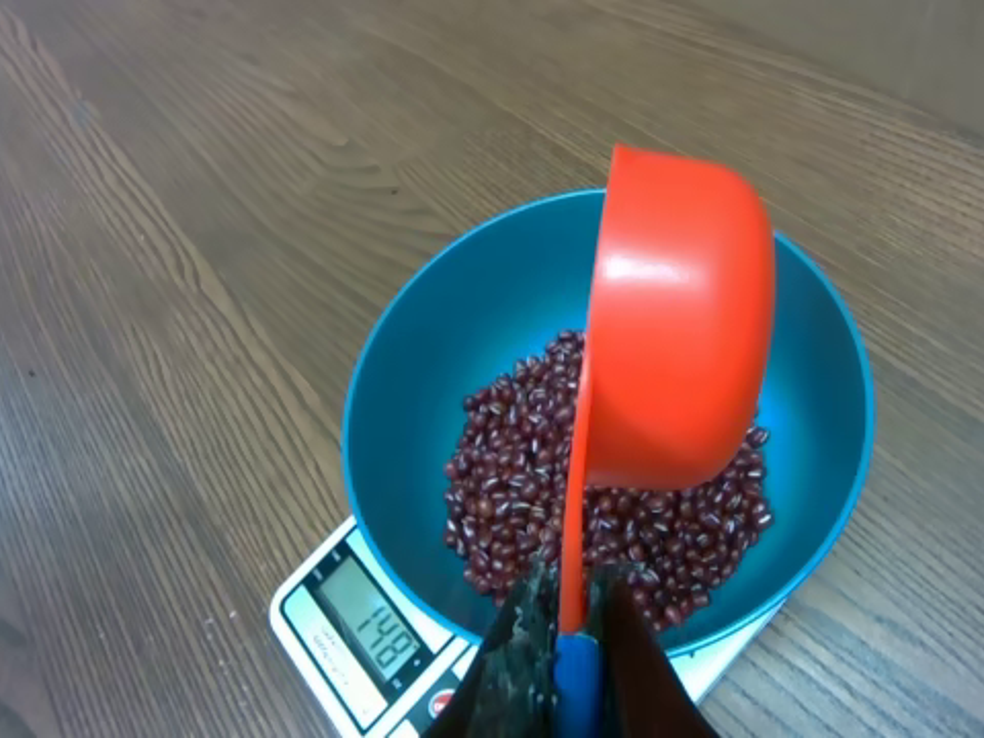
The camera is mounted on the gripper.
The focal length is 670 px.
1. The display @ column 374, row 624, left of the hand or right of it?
left
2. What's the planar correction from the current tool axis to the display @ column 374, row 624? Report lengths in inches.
left: 3.4, down: 5.3
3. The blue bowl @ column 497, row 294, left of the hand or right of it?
left
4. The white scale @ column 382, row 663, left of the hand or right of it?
left
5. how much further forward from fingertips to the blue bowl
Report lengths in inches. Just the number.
7.3
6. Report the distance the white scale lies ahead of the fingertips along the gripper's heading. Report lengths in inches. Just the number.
4.6
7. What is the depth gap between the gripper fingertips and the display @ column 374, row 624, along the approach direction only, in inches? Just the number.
5.0
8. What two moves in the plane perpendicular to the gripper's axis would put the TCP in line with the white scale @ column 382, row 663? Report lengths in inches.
left: 3.2, down: 5.6
